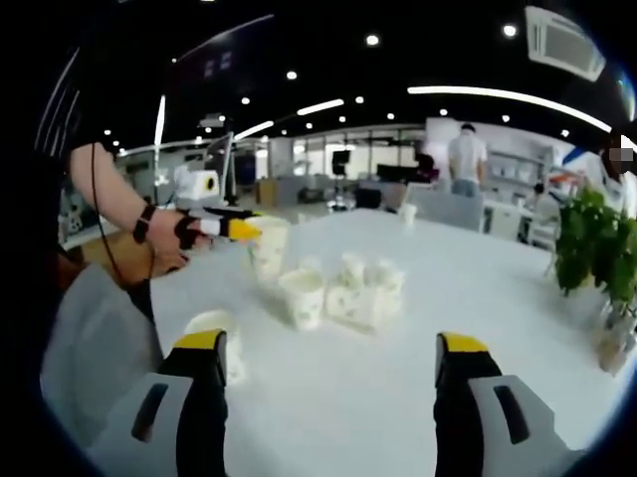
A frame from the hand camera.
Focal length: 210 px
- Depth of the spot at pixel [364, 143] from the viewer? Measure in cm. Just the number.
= 560.2
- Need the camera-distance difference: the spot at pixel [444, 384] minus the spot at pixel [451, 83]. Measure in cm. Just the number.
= -238.6
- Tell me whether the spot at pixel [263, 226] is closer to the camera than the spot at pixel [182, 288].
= Yes.
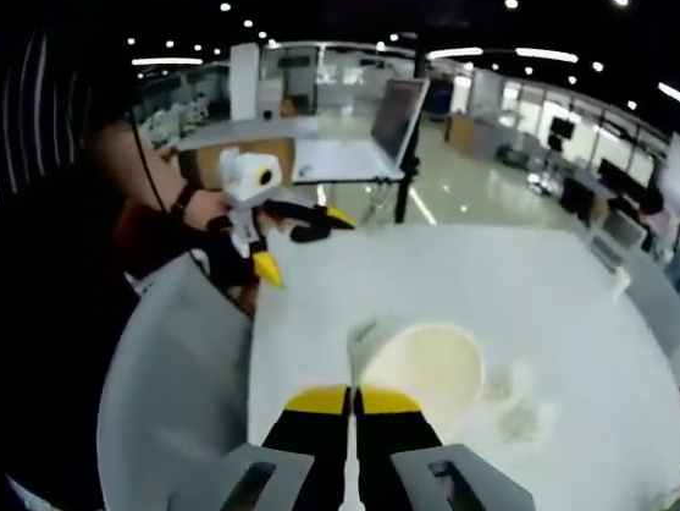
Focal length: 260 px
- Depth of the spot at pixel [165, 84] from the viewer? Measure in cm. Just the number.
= 437.1
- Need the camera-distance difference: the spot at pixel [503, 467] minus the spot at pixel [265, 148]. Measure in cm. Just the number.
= -148.3
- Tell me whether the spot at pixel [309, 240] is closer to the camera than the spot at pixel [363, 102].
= Yes.
